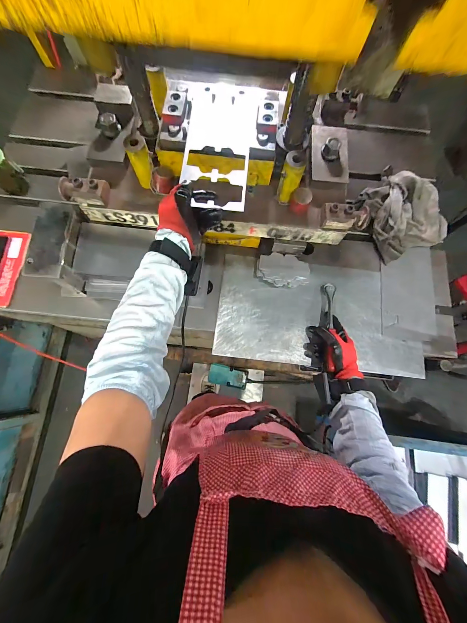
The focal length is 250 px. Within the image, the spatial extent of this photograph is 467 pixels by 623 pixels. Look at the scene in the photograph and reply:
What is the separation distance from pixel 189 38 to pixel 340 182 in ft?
1.597

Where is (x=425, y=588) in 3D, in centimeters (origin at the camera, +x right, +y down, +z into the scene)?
(13.6, 19.6, 18.0)

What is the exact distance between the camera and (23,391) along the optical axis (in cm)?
124.8

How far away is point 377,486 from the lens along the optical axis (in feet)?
1.122

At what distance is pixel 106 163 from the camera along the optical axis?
56.2cm

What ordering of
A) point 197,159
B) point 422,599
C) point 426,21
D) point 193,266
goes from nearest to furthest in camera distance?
point 426,21
point 422,599
point 193,266
point 197,159

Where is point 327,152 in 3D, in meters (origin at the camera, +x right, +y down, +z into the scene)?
(0.202, -0.343, 0.547)

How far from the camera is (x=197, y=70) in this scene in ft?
1.827

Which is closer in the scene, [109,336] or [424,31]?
[424,31]

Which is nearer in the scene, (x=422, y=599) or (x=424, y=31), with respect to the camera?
(x=424, y=31)

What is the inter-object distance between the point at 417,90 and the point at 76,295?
1201mm

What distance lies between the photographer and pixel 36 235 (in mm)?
512

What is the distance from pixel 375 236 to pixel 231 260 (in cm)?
38.5

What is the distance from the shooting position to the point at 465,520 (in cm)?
110.9

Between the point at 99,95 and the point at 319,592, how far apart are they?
822mm

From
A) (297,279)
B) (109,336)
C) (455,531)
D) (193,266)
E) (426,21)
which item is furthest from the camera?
(455,531)

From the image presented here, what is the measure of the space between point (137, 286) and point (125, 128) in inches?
17.41

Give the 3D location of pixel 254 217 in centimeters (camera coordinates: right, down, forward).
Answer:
(4.4, -19.8, 53.6)

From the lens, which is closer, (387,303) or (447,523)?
(387,303)

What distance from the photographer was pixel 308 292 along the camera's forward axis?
622 mm

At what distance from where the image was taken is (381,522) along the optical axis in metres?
0.212

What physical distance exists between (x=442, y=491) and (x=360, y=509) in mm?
1420

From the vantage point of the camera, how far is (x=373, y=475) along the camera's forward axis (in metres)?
0.372
